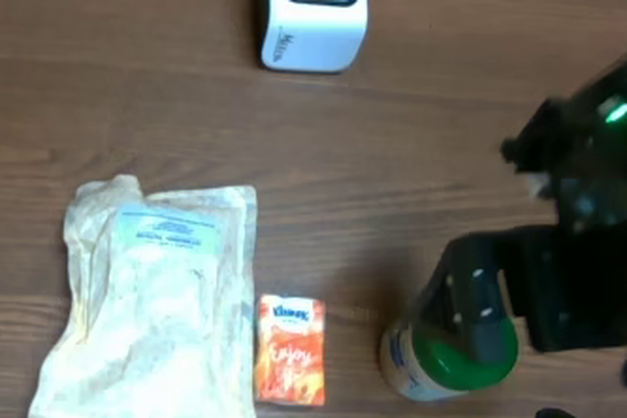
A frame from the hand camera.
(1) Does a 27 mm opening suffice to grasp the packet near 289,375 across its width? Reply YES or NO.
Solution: NO.
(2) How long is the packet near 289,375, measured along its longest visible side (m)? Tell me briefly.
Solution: Measured end to end, the packet near 289,375 is approximately 0.074 m.
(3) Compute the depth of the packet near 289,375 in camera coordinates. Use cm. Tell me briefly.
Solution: The distance between the lens and the packet near 289,375 is 43.0 cm.
